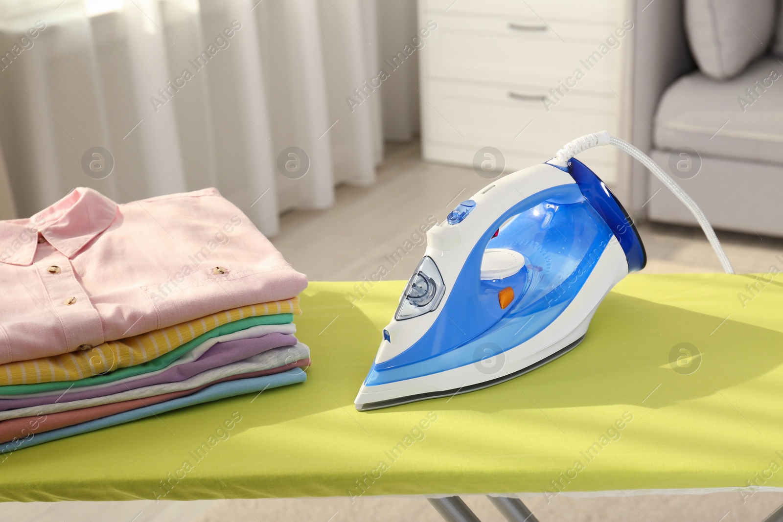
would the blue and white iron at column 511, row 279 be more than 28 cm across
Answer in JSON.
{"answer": false}

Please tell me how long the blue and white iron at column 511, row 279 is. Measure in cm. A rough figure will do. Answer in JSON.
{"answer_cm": 30}

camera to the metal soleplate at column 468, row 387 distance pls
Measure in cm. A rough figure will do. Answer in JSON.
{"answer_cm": 92}

